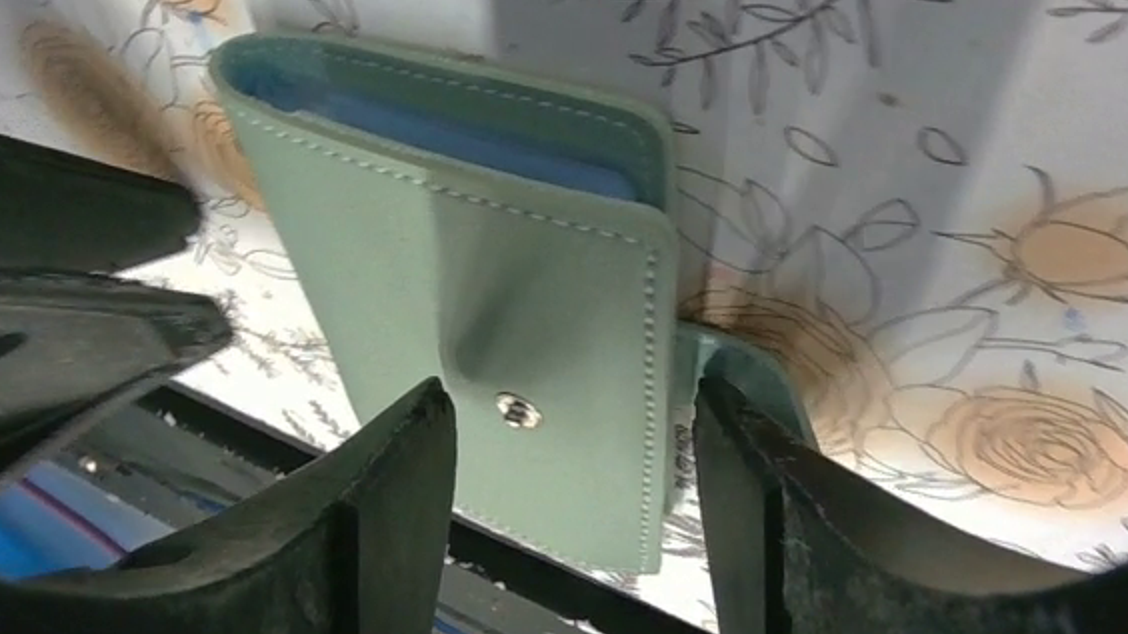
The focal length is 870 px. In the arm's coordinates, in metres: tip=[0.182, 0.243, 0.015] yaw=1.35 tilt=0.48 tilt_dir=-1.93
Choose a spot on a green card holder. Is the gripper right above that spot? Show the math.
Green card holder: pixel (485, 275)
Going straight down, the gripper lands at: (573, 396)
Gap right in the picture ~ -0.012 m
Gap up in the picture ~ 0.028 m
Picture right, in the arm's axes = (cos(yaw), sin(yaw)) = (cos(1.35), sin(1.35)) = (0.219, 0.976)
Picture up, in the arm's axes = (-sin(yaw), cos(yaw)) = (-0.976, 0.219)
Move = gap right * picture right + gap up * picture up = -0.012 * (0.219, 0.976) + 0.028 * (-0.976, 0.219) = (-0.030, -0.006) m
New position = tip + move = (0.182, 0.243) + (-0.030, -0.006) = (0.152, 0.237) m
Length of the move = sqrt((-0.030)**2 + (-0.006)**2) = 0.031 m
Lined up (within 0.02 m)? 0.031 >= 0.02, so no
